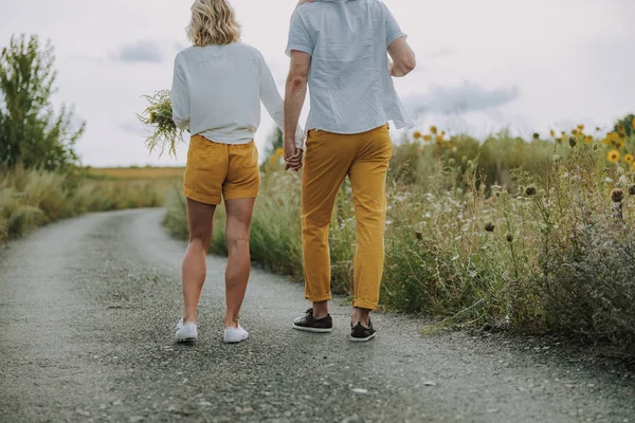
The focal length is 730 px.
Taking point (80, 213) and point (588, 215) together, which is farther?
point (80, 213)

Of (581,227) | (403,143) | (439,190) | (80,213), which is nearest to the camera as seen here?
(581,227)

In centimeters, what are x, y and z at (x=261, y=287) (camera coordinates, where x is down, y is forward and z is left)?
(80, 768, 59)

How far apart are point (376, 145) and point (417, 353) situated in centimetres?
126

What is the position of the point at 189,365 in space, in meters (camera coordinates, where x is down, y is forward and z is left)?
(0.86, 4.05, 0.71)

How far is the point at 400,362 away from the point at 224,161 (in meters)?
1.57

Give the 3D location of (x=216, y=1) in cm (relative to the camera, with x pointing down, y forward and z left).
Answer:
(-125, 433, 60)

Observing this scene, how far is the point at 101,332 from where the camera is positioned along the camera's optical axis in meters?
5.18

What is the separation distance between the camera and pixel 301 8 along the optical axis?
4352 millimetres

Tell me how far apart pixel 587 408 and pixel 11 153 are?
20764mm

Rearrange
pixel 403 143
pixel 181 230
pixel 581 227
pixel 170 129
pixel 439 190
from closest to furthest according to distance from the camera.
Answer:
pixel 581 227 → pixel 170 129 → pixel 439 190 → pixel 403 143 → pixel 181 230

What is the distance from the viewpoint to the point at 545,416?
316 cm

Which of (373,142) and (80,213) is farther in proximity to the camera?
(80,213)

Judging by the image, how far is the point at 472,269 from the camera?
5414 millimetres

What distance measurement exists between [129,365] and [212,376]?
629 mm

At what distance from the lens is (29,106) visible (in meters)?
21.3

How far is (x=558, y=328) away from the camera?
443 cm

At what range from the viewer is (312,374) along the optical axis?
378 centimetres

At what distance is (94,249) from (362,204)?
863 cm

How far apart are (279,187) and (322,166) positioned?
702 centimetres

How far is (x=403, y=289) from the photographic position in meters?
5.74

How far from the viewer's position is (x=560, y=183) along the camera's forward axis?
4.89 meters

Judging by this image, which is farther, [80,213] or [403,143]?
[80,213]
